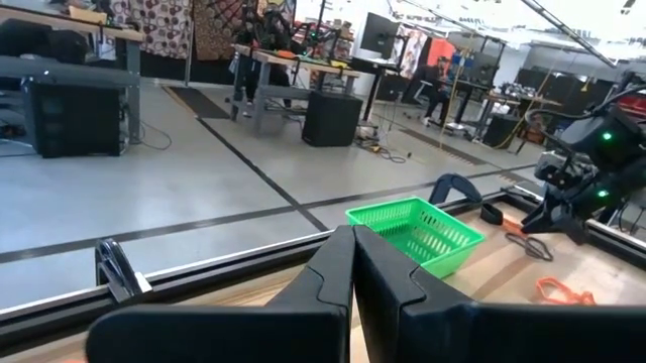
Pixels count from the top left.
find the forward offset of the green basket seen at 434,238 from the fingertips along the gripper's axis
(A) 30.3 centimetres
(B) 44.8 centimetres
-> A
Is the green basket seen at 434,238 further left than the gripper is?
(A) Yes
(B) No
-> B
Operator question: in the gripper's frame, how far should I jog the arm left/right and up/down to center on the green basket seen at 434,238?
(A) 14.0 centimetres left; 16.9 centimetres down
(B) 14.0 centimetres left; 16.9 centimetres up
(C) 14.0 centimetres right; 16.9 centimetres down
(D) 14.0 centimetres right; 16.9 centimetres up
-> C
